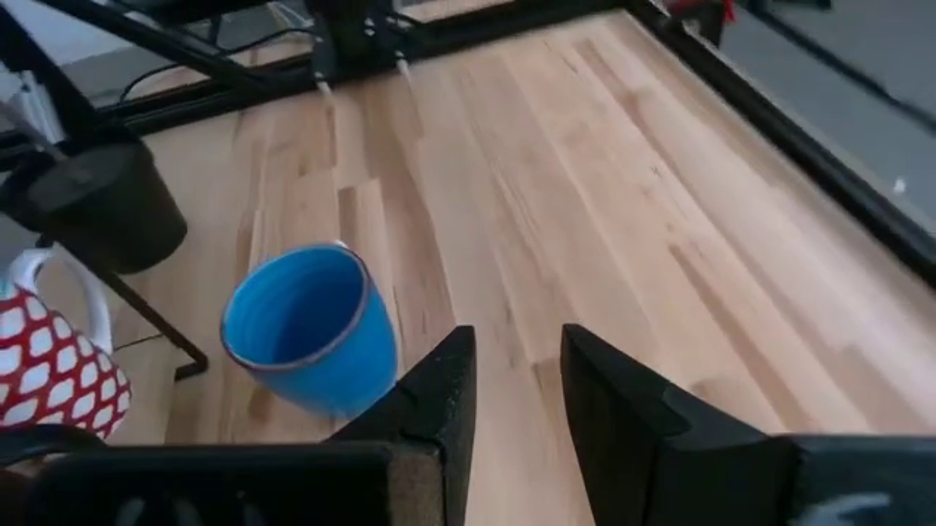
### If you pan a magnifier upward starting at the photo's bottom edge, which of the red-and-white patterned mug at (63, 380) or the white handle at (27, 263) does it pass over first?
The red-and-white patterned mug.

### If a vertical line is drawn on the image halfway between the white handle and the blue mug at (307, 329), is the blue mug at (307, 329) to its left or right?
Right.

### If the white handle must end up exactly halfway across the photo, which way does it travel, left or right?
Right.

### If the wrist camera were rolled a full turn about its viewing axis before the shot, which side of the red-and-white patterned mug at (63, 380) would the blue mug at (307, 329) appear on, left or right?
Right.

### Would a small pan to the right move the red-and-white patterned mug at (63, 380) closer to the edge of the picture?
Yes.

